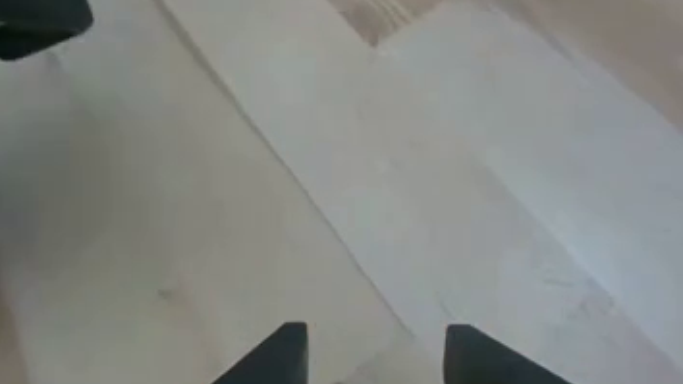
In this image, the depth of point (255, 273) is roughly 0.17 meters.
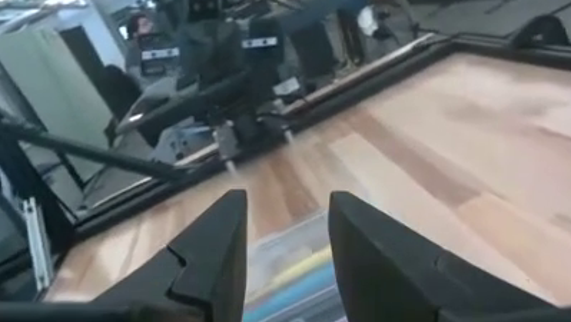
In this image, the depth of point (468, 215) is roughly 0.41 meters.
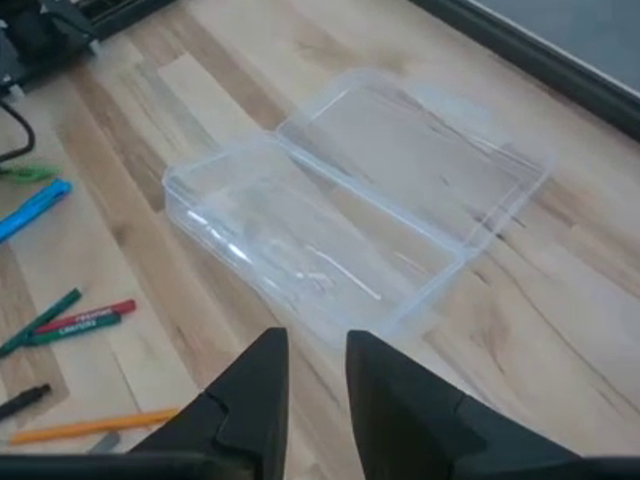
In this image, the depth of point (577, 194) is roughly 0.43 meters.
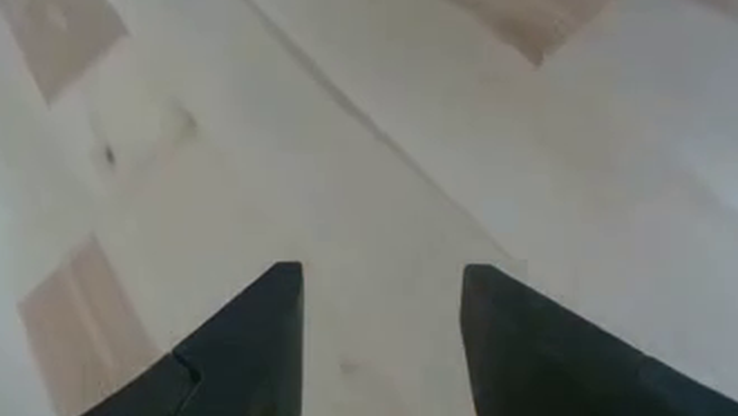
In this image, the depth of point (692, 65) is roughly 0.19 meters.
